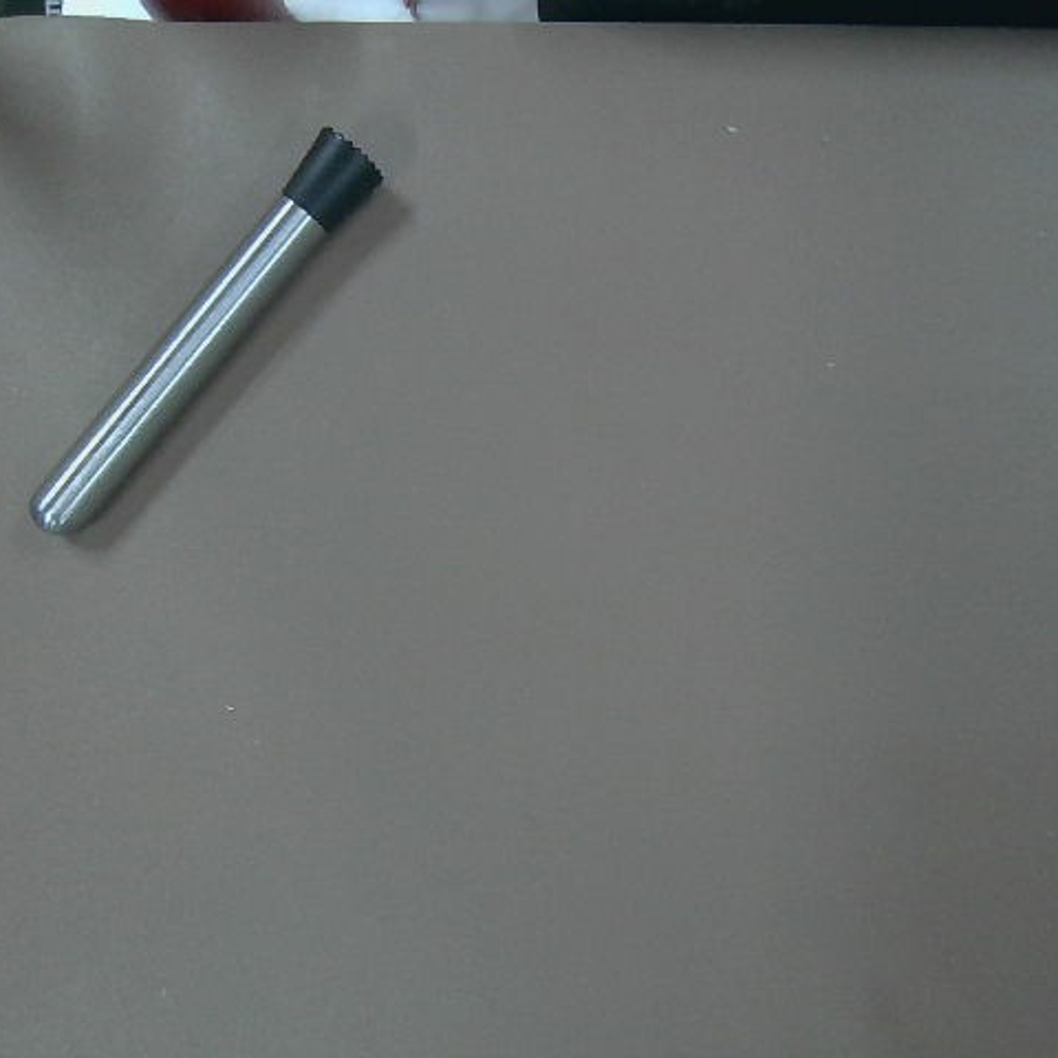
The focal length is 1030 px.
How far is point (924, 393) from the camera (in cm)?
44.4
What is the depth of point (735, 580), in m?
0.436
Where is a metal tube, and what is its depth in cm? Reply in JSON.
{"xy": [188, 364], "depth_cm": 43.8}
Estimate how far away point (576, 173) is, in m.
0.461
